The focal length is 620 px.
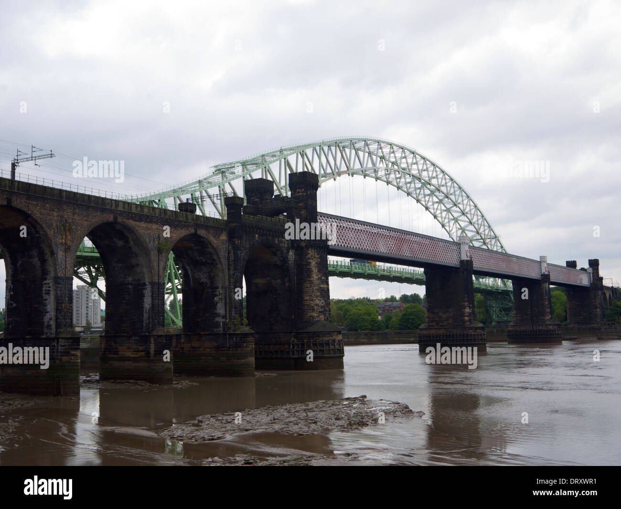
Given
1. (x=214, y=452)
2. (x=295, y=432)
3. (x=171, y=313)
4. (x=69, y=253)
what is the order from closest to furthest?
(x=214, y=452)
(x=295, y=432)
(x=69, y=253)
(x=171, y=313)

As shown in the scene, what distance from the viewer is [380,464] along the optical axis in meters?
15.7

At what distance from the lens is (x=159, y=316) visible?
4153cm

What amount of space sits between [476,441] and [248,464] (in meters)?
7.43

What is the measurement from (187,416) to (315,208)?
3486cm

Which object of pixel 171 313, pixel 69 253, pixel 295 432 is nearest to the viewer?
pixel 295 432

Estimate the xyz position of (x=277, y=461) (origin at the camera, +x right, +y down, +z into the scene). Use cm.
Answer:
(-85, 538, 1605)

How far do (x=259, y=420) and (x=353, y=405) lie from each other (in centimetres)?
570

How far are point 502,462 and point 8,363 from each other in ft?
92.0

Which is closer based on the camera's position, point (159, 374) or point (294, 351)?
point (159, 374)

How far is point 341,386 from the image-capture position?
38656 millimetres

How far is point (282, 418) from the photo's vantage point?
23.8 metres

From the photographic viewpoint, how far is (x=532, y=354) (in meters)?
75.2

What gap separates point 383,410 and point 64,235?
70.9 ft

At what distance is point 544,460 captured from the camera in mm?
16328

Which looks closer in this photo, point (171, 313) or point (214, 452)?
point (214, 452)

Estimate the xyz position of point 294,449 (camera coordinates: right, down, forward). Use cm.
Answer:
(-46, 563, 1788)

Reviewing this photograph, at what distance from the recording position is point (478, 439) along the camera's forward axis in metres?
19.3

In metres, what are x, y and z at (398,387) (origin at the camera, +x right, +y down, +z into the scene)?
(5.34, 8.09, 37.72)

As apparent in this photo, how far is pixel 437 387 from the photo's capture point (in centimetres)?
3738

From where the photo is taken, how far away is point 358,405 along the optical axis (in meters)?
27.8

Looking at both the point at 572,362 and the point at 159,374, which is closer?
the point at 159,374

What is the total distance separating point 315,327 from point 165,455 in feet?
122
